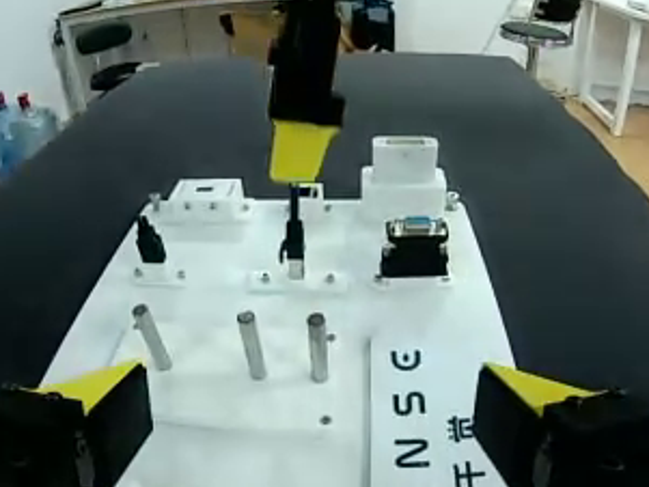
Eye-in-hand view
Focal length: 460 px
I want to know how far the surface at [24, 397] is from the surface at [255, 423].
(1) 9.9 inches
(2) 5.4 inches
2
I want to know how far the surface at [399, 352] is from the surface at [374, 348].
0.5 inches.
I want to know how far the surface at [645, 108] is from the surface at [7, 138].
(1) 159.5 inches
(2) 305.0 inches
(3) 583.2 inches
1
How far away does the surface at [399, 352] sit from the point where this was shot?
(1) 9.1 inches
(2) 4.8 inches
(3) 17.2 inches
1
The surface at [255, 423] — depth?
(1) 7.8 inches
(2) 4.3 inches
(3) 1.3 inches
(4) 2.4 inches
1
Depth estimate for the surface at [7, 138], please.
(1) 115.4 inches
(2) 63.0 inches
2
How far does the camera sit from the surface at [374, 348]?
(1) 20.2 inches
(2) 97.0 inches
(3) 9.2 inches
(4) 44.3 inches
3
